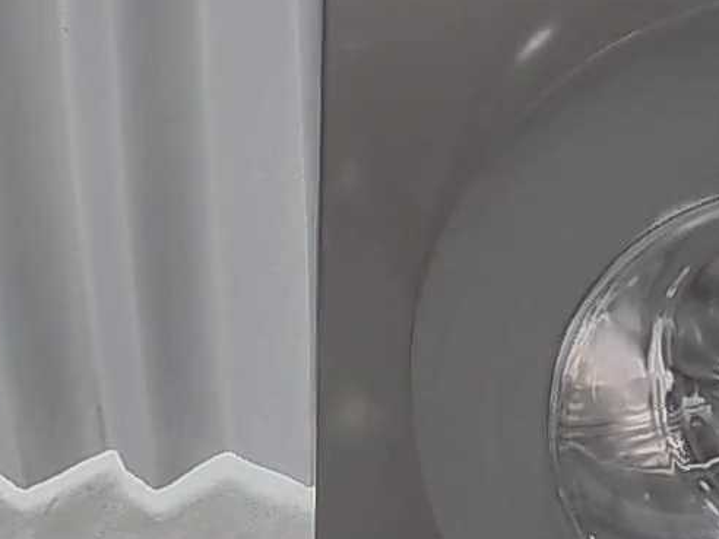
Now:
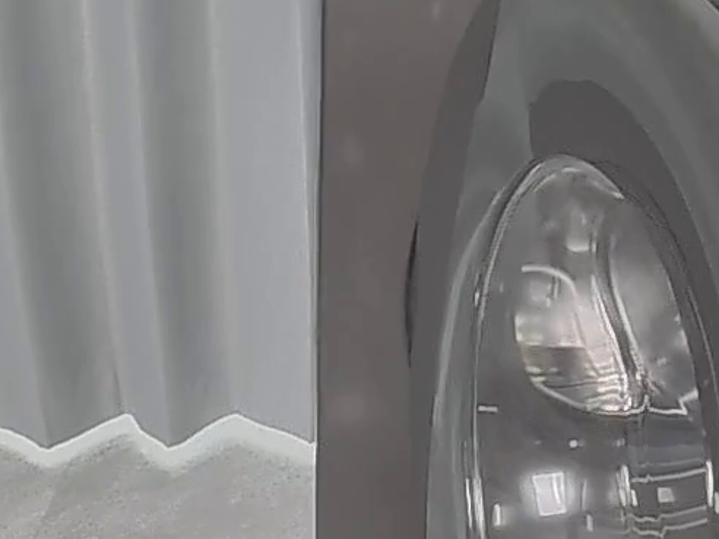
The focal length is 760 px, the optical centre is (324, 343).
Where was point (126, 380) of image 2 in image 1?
[109, 414]
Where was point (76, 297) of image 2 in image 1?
[56, 322]
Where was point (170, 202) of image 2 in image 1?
[155, 221]
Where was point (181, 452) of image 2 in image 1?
[169, 494]
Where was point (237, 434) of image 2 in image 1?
[229, 474]
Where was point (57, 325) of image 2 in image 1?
[35, 352]
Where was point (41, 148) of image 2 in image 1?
[15, 161]
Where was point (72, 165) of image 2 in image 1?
[49, 180]
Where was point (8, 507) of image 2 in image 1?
out of view
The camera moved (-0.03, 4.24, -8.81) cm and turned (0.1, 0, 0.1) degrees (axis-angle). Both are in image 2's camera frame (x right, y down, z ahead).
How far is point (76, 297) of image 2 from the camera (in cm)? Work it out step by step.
Same point in image 1: (56, 322)
Lens distortion: too large to triangulate
Depth ≈ 112.1 cm
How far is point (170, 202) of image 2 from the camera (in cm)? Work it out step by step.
Same point in image 1: (155, 221)
Lens distortion: small
Without the rotation = (155, 221) rotated by (-0.1, 0, -0.1) degrees = (155, 223)
Disparity in y = 223 − 202 = 21 px
Pixels from centre = 223 − 343 = -120 px
Depth = (focal length × move down − pixels from centre × move ahead) ÷ disparity = (760 × 4.24 − (-120) × (-8.81)) ÷ 21 = (3222.4 − 1057.2) ÷ 21 = 2165.2 ÷ 21 = 103.1 cm
